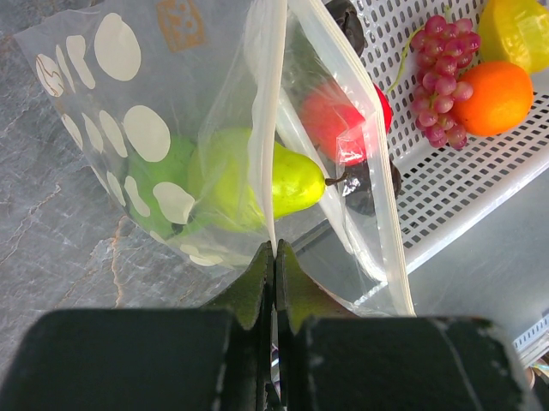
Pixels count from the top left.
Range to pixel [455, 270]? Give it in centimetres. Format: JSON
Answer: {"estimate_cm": 51.2}
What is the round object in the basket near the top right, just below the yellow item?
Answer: An orange
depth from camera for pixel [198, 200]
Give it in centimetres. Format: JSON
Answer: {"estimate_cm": 19.7}
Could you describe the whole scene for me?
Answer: A dark gripper reaches in from the bottom edge and appears to hold the edge of an open clear plastic bag with white oval spots. A green pear is inside the bag, and a red item shows through the plastic. A white perforated basket with grapes, an orange and a yellow item sits at the upper right, and the surface on the left is grey with a marbled look.
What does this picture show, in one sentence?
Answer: A dark gripper is at the opening of a spotted clear plastic bag with a green pear in it, beside a white basket of colourful fruit.
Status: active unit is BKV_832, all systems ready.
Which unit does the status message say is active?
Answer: The active unit is BKV_832.
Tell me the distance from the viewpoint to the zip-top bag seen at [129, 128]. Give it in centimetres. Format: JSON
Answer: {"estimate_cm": 19.0}
